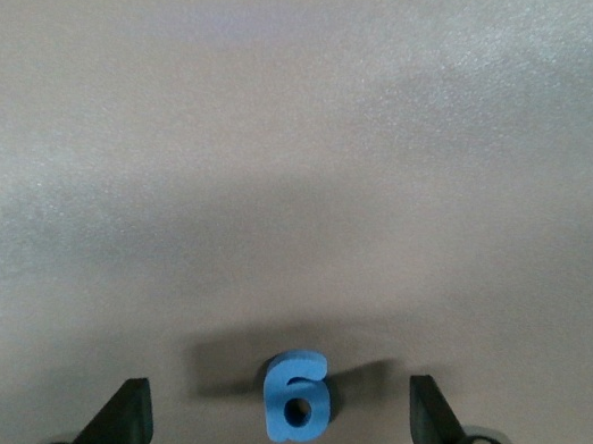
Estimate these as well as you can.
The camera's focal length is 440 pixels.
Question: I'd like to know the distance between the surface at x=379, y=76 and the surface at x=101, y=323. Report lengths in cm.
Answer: Around 13 centimeters.

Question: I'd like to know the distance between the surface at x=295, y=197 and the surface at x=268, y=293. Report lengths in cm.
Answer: Around 4 centimeters.

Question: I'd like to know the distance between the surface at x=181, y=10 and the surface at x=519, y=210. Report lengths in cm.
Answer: Around 13 centimeters.

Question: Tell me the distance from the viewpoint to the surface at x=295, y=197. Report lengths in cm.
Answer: Around 15 centimeters.

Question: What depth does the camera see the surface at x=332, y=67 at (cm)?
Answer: Around 15 centimeters.

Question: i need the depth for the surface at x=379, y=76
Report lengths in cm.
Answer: Around 15 centimeters.

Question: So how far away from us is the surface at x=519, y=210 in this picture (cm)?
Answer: Around 15 centimeters.

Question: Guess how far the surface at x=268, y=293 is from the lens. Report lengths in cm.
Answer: Around 16 centimeters.

